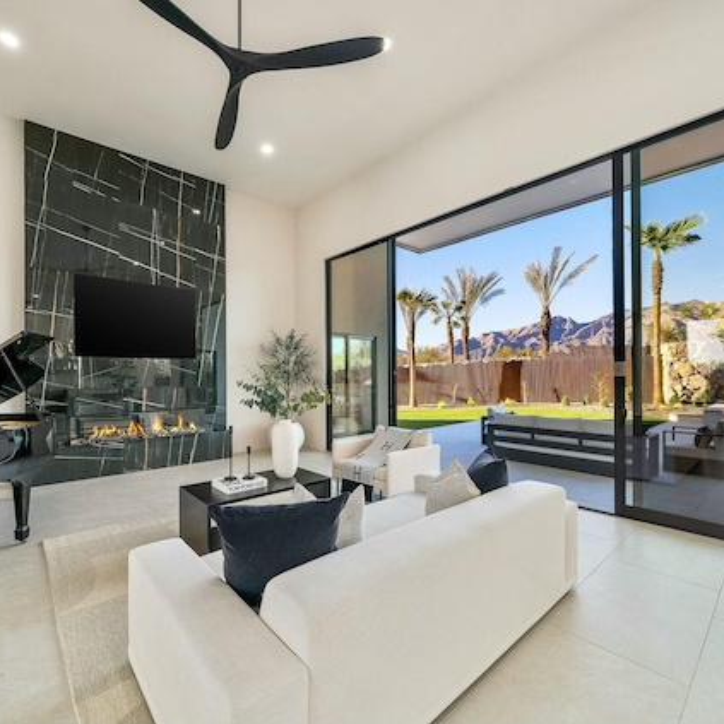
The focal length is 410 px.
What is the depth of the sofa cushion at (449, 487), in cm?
197.4
